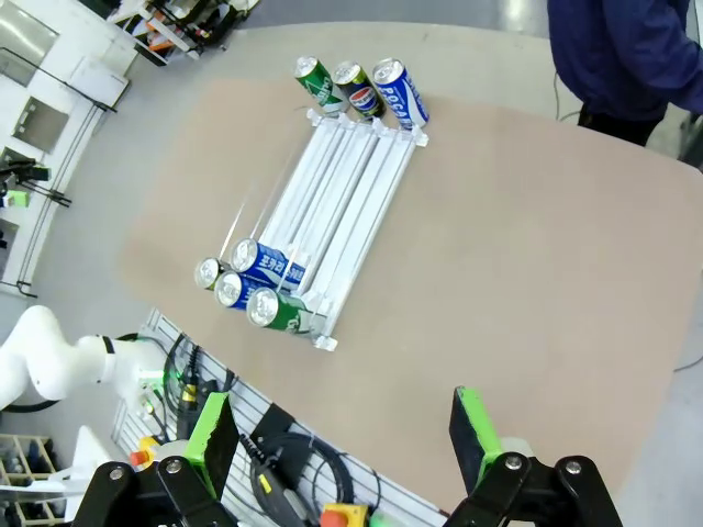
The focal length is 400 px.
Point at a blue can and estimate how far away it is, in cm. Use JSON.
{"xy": [233, 288], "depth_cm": 54.2}
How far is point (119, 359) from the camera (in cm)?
83.3
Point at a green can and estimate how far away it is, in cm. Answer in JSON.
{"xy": [311, 74], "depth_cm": 61.8}
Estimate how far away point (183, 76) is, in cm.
269.0
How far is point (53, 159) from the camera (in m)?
3.09
